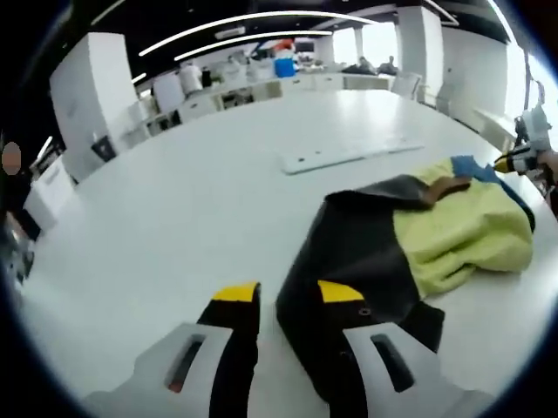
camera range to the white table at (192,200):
24.4cm
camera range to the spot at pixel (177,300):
13.6cm
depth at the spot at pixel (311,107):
51.8cm
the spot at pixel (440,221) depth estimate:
15.3cm
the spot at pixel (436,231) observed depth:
14.2cm
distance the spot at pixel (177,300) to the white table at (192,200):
14.8cm
